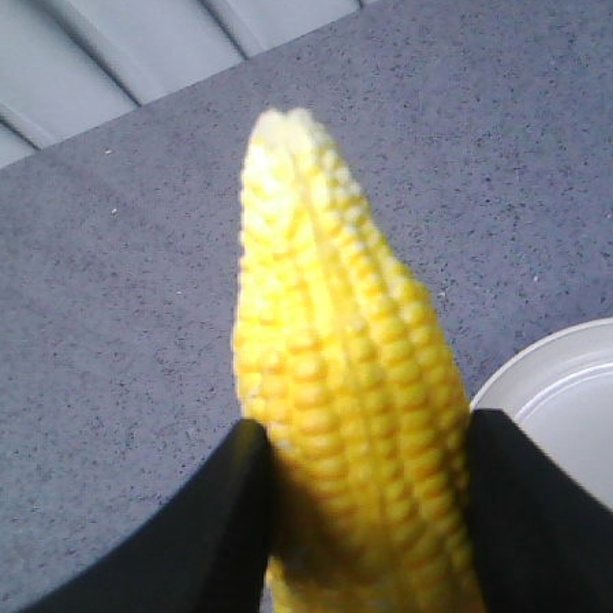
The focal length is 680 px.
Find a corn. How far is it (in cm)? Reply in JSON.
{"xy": [344, 365], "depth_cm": 9.7}
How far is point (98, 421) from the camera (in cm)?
50.8
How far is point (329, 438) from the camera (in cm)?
9.7
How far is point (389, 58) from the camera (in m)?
0.549
